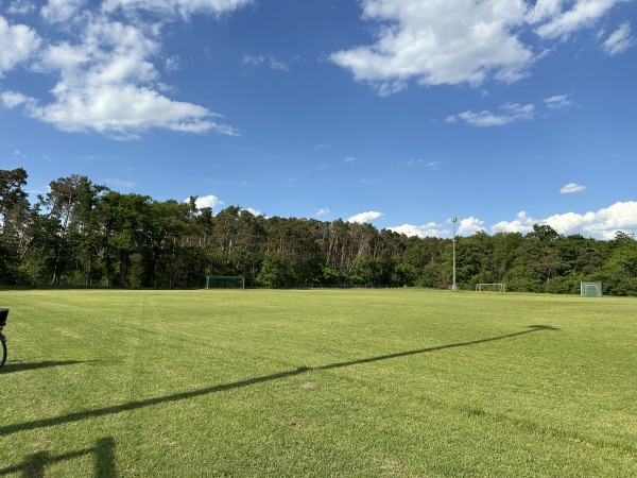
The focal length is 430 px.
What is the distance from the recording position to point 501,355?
10547mm

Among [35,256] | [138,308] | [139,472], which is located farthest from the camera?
[35,256]

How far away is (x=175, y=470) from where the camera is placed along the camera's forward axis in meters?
4.04

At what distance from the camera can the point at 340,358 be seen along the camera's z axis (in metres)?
9.66

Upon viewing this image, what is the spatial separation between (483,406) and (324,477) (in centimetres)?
322

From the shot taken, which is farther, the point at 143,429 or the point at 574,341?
the point at 574,341

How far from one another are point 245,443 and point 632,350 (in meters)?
11.8

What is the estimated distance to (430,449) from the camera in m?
4.51

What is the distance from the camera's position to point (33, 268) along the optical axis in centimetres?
6562

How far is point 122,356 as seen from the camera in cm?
937

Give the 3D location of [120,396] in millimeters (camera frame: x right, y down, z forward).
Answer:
(-2921, 2326, 6301)

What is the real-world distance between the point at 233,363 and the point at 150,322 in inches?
352

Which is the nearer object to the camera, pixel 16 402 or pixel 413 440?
pixel 413 440

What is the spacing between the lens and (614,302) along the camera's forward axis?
4128 centimetres

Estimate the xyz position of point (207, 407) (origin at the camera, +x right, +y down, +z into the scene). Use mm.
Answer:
(-1523, 2310, 5863)

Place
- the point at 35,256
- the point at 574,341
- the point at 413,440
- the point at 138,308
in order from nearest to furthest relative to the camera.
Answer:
the point at 413,440 → the point at 574,341 → the point at 138,308 → the point at 35,256

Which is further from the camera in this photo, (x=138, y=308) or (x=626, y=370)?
(x=138, y=308)

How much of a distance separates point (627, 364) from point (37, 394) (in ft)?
38.2

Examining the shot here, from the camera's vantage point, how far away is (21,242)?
73438mm

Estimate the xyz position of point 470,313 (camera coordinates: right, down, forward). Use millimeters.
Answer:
(8443, 4148, 23672)

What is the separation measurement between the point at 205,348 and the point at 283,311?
499 inches

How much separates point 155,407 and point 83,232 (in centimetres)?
7608

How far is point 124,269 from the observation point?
76125 millimetres
